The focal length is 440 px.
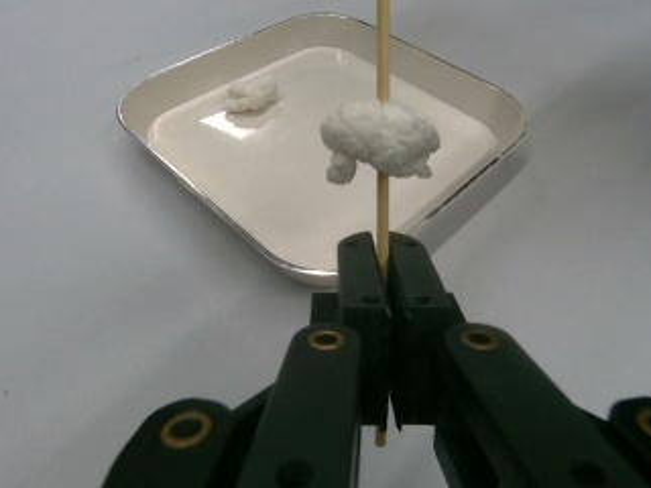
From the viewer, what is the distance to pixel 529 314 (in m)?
0.16

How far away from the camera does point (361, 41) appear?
0.26 metres

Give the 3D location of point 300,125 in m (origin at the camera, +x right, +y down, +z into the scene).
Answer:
(-0.013, -0.059, 0.221)

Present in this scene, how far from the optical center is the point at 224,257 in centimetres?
17.1

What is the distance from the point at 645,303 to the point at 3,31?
14.54 inches

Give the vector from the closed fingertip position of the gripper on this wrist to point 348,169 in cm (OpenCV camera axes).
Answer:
(-0.5, -2.8, 0.7)

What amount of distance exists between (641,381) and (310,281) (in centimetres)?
11.6

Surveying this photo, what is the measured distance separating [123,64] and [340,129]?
0.665ft

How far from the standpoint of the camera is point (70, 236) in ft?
0.57

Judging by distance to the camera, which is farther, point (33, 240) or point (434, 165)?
point (434, 165)

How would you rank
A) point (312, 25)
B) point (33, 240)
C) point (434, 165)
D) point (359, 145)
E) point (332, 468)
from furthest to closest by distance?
point (312, 25)
point (434, 165)
point (33, 240)
point (359, 145)
point (332, 468)

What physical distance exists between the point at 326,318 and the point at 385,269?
16 mm

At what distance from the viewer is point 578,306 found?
16.2 cm

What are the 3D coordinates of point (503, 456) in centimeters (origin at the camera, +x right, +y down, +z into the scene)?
(2.0, 2.4, 5.0)

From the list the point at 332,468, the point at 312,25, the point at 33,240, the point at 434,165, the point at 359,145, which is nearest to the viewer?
the point at 332,468

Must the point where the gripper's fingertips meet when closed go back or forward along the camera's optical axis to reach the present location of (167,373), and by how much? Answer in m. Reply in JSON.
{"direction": "forward", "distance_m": 0.029}

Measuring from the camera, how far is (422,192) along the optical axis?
0.638 ft

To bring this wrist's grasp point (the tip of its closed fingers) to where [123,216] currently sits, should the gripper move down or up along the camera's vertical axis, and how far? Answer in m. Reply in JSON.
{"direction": "up", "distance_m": 0.019}

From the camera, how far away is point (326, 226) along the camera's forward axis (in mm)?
181

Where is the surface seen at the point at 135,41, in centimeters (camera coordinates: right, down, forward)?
(-11.7, -12.4, 27.1)

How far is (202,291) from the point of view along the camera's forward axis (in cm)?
16.1

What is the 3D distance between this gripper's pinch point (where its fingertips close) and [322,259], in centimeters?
5.8

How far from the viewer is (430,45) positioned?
282mm

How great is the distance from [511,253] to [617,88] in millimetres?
159

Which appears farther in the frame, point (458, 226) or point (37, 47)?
point (37, 47)

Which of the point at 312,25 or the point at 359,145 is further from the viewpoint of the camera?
the point at 312,25

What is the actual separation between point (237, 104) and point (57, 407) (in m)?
0.15
